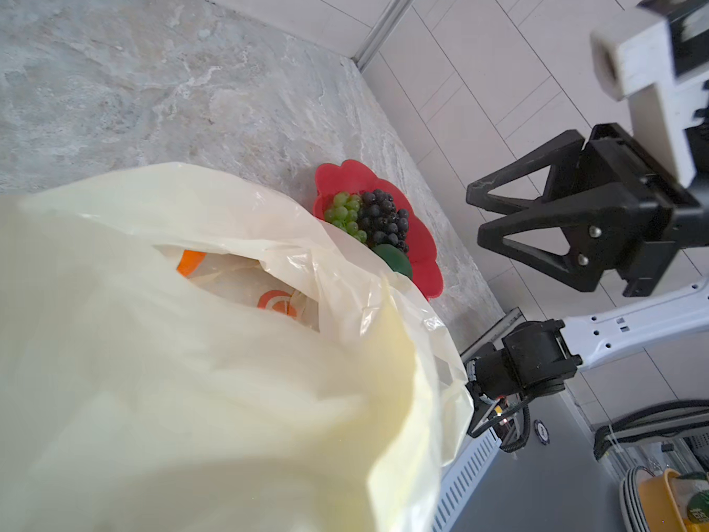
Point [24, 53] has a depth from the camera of 34.8 centimeters.
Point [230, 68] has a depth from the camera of 54.9 centimeters.
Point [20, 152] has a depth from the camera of 30.2 centimeters.
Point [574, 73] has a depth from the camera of 69.7 centimeters.
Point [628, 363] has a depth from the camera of 70.2 centimeters.
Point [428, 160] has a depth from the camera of 91.1 centimeters.
